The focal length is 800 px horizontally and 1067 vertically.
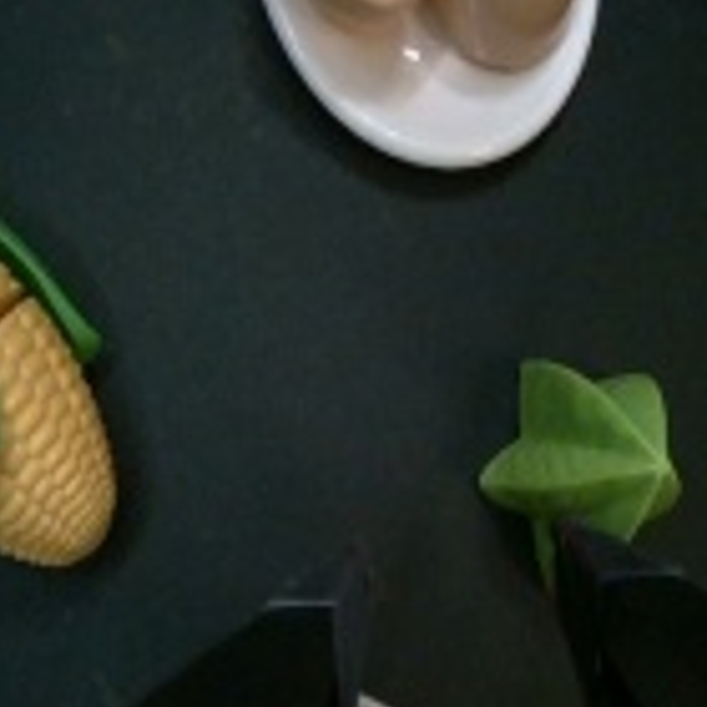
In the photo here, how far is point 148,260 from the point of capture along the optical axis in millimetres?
203

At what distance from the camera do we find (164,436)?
0.199 metres

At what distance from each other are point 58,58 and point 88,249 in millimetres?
36

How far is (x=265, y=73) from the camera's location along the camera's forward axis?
0.214 meters

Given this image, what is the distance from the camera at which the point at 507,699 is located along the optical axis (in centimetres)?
20.7

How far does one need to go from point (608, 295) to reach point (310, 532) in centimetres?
9.9

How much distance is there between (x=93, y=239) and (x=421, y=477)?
0.305 feet

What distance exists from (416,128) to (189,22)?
2.40 inches

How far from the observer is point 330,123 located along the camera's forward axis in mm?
215

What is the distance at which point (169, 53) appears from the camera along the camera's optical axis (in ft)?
0.689

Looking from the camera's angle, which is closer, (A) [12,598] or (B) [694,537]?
(A) [12,598]

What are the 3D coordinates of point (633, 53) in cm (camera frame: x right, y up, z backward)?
(8.3, 6.7, -23.4)

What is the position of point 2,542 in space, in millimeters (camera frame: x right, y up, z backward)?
(-71, -29, -166)

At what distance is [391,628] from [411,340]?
57 mm

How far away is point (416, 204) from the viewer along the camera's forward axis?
0.217 m

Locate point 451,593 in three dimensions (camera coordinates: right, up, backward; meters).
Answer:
(0.026, -0.048, -0.207)

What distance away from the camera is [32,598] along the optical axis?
0.190m

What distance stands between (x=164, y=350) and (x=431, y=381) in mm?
69

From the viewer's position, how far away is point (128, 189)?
204 millimetres
